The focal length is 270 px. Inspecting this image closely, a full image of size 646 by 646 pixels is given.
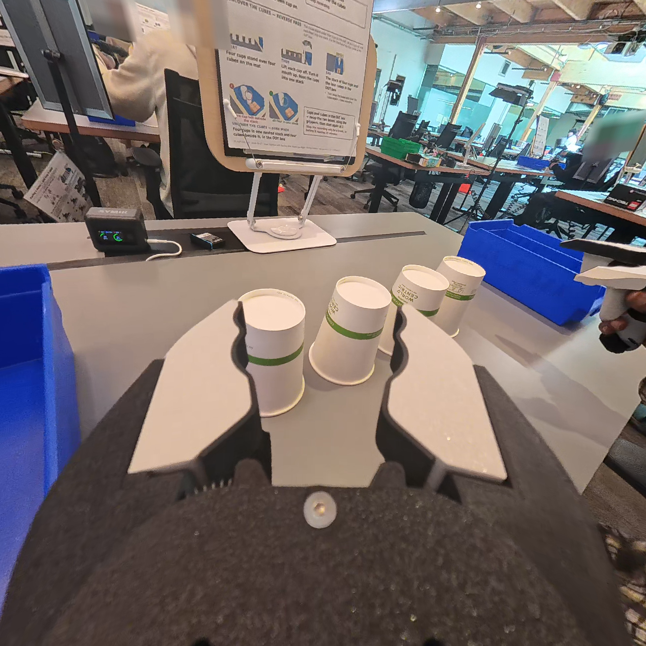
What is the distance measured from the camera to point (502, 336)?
47.7 centimetres

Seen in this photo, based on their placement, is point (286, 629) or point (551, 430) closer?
point (286, 629)

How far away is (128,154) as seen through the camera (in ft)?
10.647

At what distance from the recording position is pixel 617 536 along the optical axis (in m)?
0.317

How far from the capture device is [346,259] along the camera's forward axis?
1.972ft

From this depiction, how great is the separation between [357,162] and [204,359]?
64.4 centimetres

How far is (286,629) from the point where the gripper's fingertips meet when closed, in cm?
11.8

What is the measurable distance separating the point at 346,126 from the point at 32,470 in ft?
2.189

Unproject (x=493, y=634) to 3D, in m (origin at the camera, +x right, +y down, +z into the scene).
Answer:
(0.023, 0.042, 0.037)

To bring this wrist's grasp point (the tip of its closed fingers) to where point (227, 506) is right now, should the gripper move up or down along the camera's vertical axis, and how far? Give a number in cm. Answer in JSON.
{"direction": "down", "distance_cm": 4.3}

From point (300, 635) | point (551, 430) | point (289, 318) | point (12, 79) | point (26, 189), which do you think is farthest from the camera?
point (26, 189)

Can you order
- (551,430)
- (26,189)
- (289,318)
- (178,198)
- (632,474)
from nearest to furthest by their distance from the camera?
(289,318) < (551,430) < (632,474) < (178,198) < (26,189)

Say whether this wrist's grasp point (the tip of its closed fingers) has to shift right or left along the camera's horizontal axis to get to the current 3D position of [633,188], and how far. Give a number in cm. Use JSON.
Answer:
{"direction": "right", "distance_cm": 153.0}

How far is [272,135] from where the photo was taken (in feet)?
1.548

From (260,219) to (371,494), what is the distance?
2.335 ft

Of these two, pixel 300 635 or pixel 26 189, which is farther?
pixel 26 189

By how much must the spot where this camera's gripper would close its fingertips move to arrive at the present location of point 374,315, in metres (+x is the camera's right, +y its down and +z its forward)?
(0.055, 0.002, 0.139)

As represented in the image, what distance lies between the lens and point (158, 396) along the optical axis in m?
0.074

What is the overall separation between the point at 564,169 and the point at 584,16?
384.4cm

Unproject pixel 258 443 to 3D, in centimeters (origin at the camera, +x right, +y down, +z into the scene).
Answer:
(-1.9, 3.5, 7.9)

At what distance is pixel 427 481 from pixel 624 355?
684 millimetres

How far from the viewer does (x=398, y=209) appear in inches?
148.60

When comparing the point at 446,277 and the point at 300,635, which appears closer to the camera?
the point at 300,635

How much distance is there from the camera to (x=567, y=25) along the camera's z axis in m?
4.759

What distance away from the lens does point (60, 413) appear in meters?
0.167

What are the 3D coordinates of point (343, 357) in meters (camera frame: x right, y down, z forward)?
(0.023, 0.040, 0.312)

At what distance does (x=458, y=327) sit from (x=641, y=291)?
0.676ft
